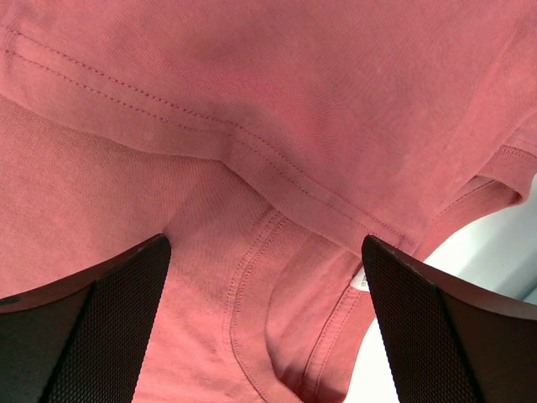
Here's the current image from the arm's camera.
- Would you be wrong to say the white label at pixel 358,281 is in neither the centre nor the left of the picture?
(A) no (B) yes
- A
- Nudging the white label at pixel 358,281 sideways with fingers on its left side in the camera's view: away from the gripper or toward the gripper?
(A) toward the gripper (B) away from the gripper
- B
